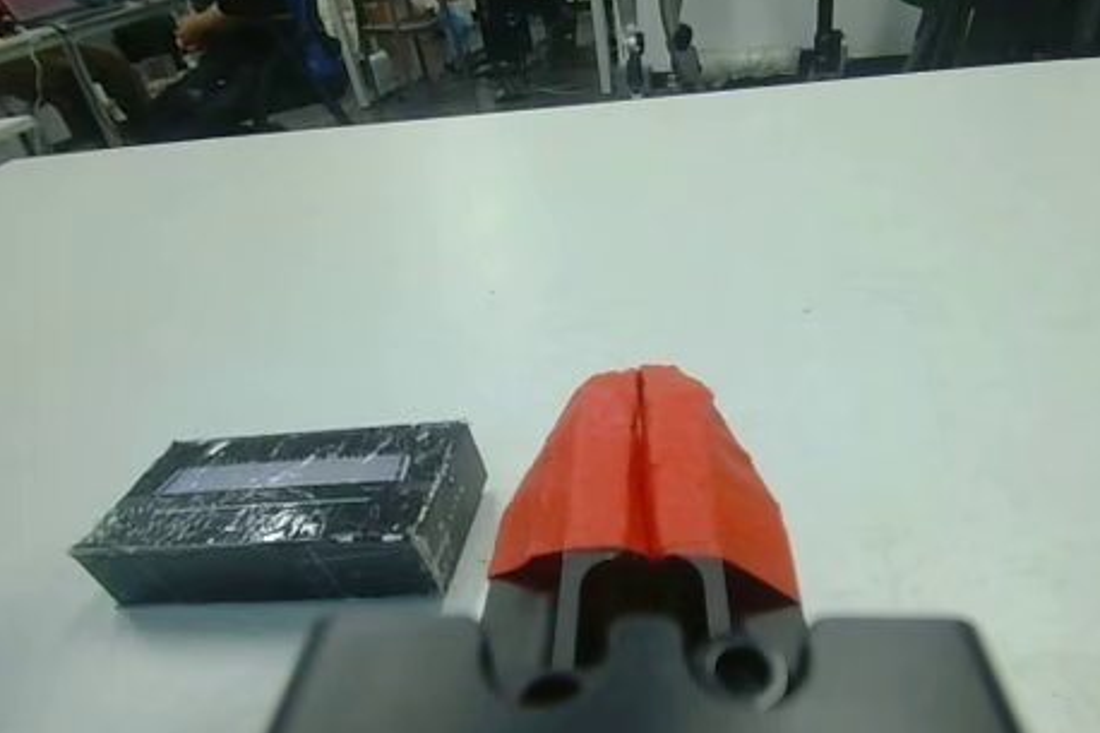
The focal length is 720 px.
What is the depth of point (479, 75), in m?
3.447
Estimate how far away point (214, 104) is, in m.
2.462
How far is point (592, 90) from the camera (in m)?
3.143
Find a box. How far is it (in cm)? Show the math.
Pixel: (253, 553)
Opposite edges: (95, 528), (477, 505)
Span in pixels = sqrt((477 - 95)^2 + (528 - 505)^2) = 383 px
Real span ≈ 11.8 cm
Distance = focal length * real span / span in pixels = 720 * 11.8 / 383 = 22.2 cm
